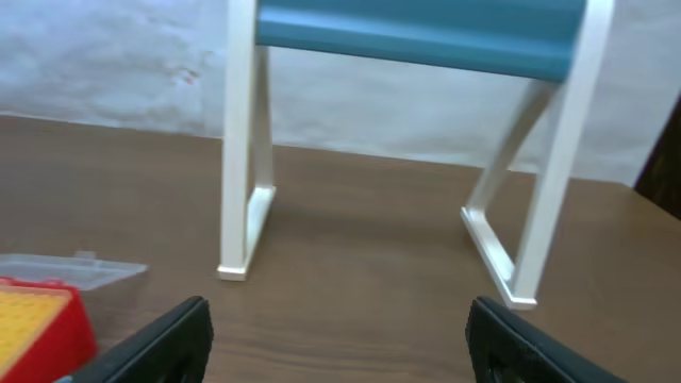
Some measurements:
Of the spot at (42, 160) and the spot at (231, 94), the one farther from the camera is the spot at (42, 160).
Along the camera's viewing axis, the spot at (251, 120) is 0.30 m out.
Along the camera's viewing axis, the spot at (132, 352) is 0.07 m out.
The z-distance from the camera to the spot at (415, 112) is 0.59 m.
